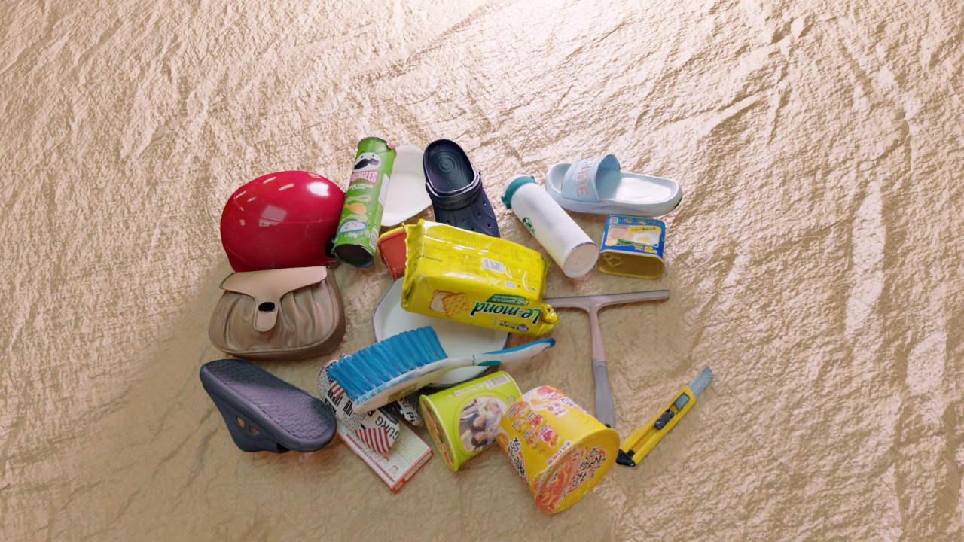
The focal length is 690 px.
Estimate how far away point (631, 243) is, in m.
1.078
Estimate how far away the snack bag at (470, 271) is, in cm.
103.0
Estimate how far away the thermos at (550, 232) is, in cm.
113.6
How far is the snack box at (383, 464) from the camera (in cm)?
98.1
